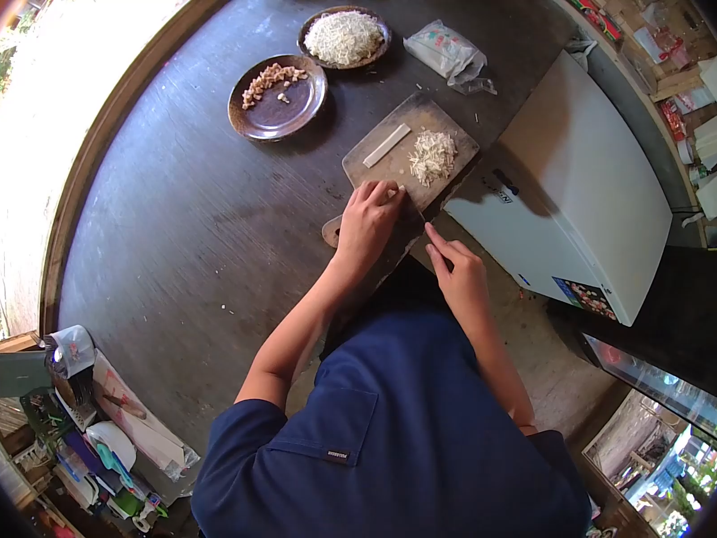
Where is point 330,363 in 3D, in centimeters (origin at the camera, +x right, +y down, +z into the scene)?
(-4.4, 15.0, 41.9)

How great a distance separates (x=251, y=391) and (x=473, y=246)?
139.0cm

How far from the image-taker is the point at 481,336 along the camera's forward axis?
364mm

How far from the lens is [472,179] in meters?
0.824

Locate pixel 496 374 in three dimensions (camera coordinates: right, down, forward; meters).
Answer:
(0.210, 0.162, 0.361)

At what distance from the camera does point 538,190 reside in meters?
0.570

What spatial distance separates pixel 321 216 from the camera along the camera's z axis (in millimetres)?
471

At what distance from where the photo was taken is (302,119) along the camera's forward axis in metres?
0.433

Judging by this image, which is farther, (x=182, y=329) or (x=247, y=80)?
(x=182, y=329)

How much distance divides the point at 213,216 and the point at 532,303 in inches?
67.63

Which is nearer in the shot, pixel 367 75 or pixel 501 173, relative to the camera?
pixel 367 75

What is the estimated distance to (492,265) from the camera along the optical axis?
4.743 ft

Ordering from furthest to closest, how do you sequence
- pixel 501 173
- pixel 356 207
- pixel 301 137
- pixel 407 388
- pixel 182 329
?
pixel 501 173 → pixel 182 329 → pixel 301 137 → pixel 356 207 → pixel 407 388

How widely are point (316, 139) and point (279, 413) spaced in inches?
17.89

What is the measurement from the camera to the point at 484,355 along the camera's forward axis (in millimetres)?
364

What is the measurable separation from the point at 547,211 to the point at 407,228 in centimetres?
45.6

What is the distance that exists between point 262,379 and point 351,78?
21.92 inches

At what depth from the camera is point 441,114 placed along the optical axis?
432mm

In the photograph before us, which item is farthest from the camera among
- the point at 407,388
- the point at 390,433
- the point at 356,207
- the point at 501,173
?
the point at 501,173

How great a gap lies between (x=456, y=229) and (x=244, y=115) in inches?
50.44

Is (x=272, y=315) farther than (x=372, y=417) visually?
Yes

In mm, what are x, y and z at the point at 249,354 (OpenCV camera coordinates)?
(-222, 177, 513)

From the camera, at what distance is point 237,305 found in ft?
1.629
